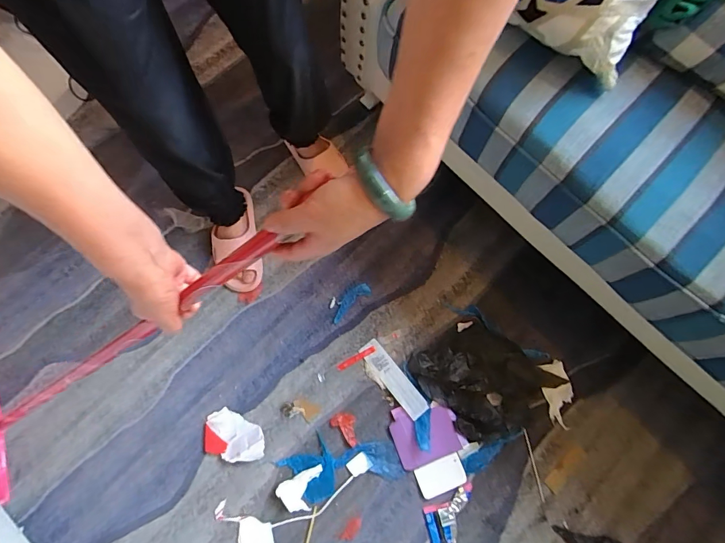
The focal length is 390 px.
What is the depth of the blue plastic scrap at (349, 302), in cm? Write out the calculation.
Edges: (332, 320), (370, 287)
True span ~ 11.6 cm
Span in the image = sqrt((370 - 332)**2 + (320 - 287)**2) = 50 px
Depth = focal length * true span / span in the image = 390 * 11.6 / 50 = 90.5 cm
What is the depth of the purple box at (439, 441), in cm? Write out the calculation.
Edges: (393, 443), (454, 418)
True span ~ 14.1 cm
Span in the image = sqrt((454 - 393)**2 + (443 - 418)**2) = 66 px
Depth = focal length * true span / span in the image = 390 * 14.1 / 66 = 83.3 cm
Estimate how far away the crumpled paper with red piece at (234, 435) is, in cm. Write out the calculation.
Edges: (203, 439), (264, 439)
True span ~ 12.7 cm
Span in the image = 264 - 203 = 61 px
Depth = focal length * true span / span in the image = 390 * 12.7 / 61 = 81.2 cm
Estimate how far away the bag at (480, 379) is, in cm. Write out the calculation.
Edges: (470, 317), (561, 420)
True span ~ 30.2 cm
Span in the image = sqrt((561 - 470)**2 + (420 - 317)**2) = 137 px
Depth = focal length * true span / span in the image = 390 * 30.2 / 137 = 86.0 cm
